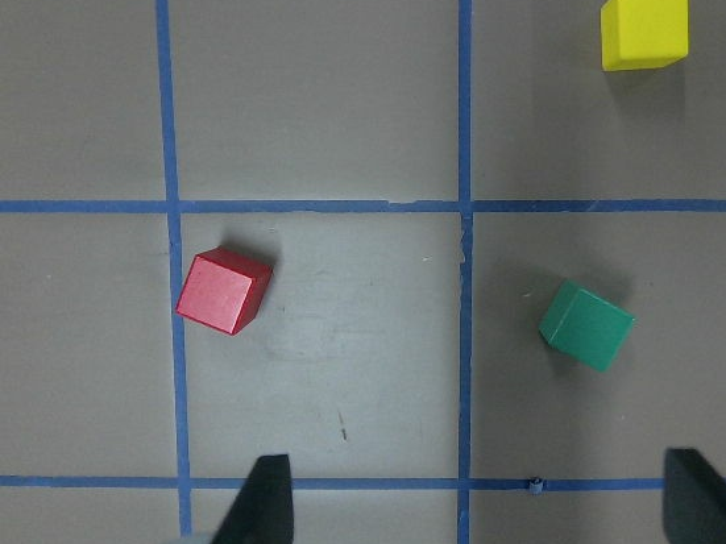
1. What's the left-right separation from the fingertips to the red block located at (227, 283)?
16.3 cm left.
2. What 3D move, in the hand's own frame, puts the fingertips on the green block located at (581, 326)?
10.3 cm right; 3.6 cm down; 29.7 cm forward.
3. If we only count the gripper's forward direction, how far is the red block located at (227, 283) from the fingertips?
29.8 cm.
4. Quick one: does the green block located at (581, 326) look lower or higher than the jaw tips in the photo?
Higher.
